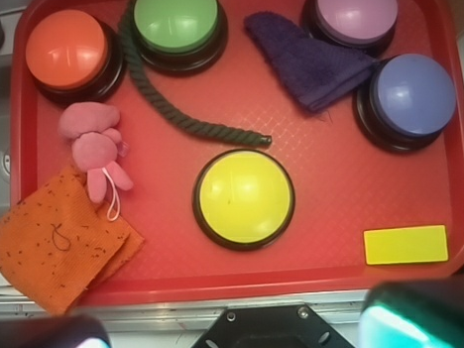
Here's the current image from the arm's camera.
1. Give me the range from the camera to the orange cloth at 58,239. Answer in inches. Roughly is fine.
about 10 in
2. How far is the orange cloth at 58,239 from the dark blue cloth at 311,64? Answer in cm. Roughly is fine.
about 25 cm
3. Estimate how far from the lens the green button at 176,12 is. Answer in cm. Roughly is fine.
about 26 cm
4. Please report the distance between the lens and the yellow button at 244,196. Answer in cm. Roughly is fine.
about 26 cm
